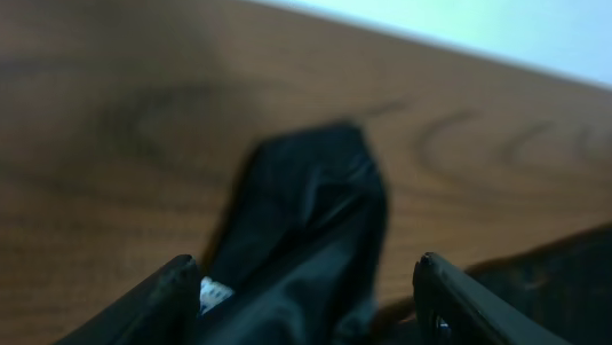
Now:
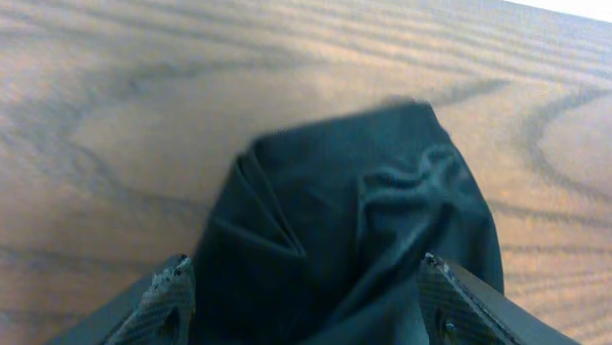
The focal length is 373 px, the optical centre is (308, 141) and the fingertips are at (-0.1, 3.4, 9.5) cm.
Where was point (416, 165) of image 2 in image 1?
[348, 164]
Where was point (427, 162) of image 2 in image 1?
[355, 163]
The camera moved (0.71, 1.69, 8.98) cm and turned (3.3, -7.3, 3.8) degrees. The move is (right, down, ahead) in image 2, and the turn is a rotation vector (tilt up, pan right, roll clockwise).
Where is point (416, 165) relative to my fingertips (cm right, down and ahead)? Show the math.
Same point in image 1: (348, 164)
Lens distortion: small
Without the rotation = (348, 164) rotated by (-3.3, 7.3, -3.8) degrees = (400, 182)
Parallax in y = 182 − 165 = 17 px
Pixels from centre = 182 − 141 = 41 px
Depth = (focal length × move down − pixels from centre × move ahead) / parallax = (373 × 1.69 − 41 × 8.98) / 17 = (630.37 − 368.18) / 17 = 262.19 / 17 = 15.4 cm
Right of the camera = (x − centre x) × depth / focal length = (416 − 308) × 15.4 / 373 = 4.5 cm
Down from the camera = (y − centre y) × depth / focal length = (165 − 141) × 15.4 / 373 = 1.0 cm
From the fingertips = (right, down, depth) − fingertips = (4.5, 1.0, 15.4) − (-0.1, 3.4, 9.5) = (4.6, -2.4, 5.9) cm
Between the fingers? no
